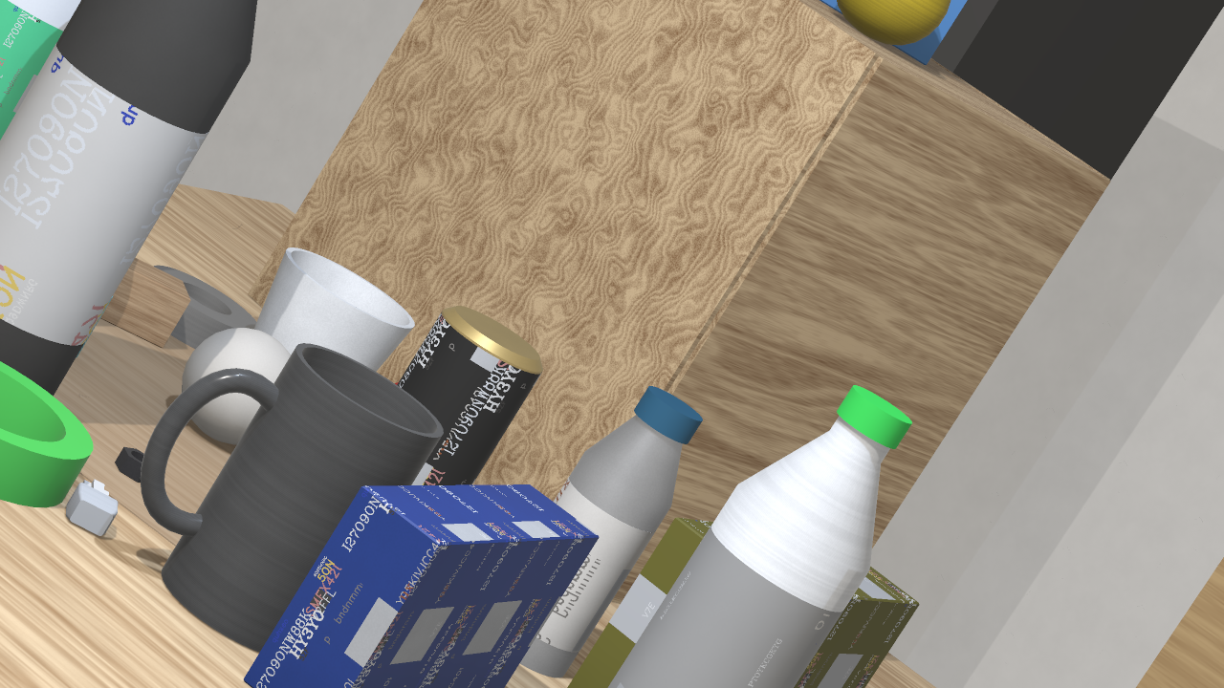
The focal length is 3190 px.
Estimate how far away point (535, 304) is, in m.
1.703
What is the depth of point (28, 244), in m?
1.368
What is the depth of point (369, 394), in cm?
134.6
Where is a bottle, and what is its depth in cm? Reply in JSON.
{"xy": [622, 515], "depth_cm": 148.1}
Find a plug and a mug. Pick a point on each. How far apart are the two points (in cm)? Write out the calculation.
Plug: pixel (92, 507), depth ≈ 131.6 cm
Mug: pixel (281, 482), depth ≈ 128.7 cm
Offset across the image ≈ 8.2 cm
Depth offset = 131.6 - 128.7 = 2.9 cm
Total distance = sqrt(offset across the image^2 + depth offset^2) = sqrt(8.2^2 + 2.9^2) = 8.7 cm
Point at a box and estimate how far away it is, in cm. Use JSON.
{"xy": [426, 590], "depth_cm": 125.1}
